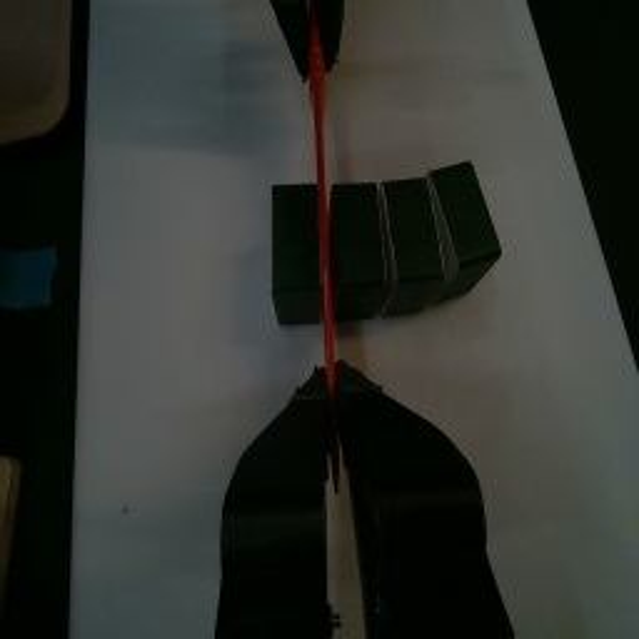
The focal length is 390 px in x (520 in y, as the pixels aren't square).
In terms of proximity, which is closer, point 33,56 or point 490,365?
point 490,365

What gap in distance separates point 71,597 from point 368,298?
165 mm

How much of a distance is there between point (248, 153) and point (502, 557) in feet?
0.66

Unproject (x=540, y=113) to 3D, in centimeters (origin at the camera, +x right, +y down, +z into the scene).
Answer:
(13.2, -9.5, 22.7)

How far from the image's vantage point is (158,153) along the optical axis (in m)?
0.22

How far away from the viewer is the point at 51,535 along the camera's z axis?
17.4 centimetres

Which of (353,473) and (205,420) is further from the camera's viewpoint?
(205,420)

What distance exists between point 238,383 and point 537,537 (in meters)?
0.15

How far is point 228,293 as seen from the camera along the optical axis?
20.0 centimetres

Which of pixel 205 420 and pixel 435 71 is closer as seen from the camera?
pixel 205 420

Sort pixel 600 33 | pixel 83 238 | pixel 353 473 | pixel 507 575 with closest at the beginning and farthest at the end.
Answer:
pixel 353 473, pixel 507 575, pixel 83 238, pixel 600 33

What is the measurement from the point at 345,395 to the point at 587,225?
18.4 centimetres

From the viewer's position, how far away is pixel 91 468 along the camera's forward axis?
0.592 feet

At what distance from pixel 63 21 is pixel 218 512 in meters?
0.24

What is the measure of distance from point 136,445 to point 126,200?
100mm

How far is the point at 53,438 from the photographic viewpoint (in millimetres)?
183

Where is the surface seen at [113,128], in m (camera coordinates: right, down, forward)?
(-0.119, -0.085, 0.219)

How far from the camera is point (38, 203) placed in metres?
0.21

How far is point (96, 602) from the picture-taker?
0.17m

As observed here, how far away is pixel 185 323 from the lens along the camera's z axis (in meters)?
0.20

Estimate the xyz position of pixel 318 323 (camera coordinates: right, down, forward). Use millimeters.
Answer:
(-1, -1, 196)

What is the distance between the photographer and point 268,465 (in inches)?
3.20

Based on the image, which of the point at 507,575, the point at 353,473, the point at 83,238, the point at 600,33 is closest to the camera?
the point at 353,473
